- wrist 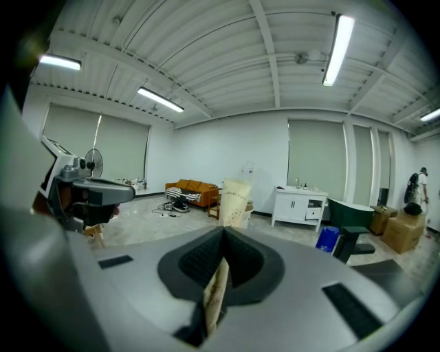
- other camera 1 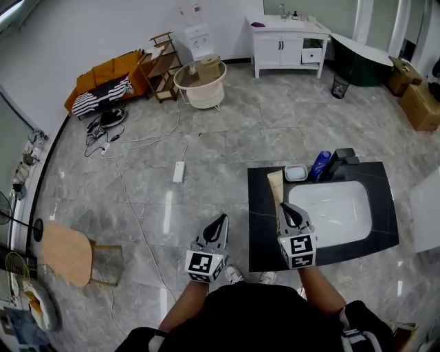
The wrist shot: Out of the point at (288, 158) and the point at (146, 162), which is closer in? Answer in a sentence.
It looks like the point at (288, 158) is nearer.
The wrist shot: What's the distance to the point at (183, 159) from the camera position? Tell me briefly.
Estimated at 3.85 m.
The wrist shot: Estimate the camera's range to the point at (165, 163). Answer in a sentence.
It's roughly 3.94 m from the lens.
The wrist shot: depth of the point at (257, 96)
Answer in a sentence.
Its depth is about 2.16 m.
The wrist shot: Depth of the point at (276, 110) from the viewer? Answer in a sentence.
The point at (276, 110) sits about 2.39 m away.
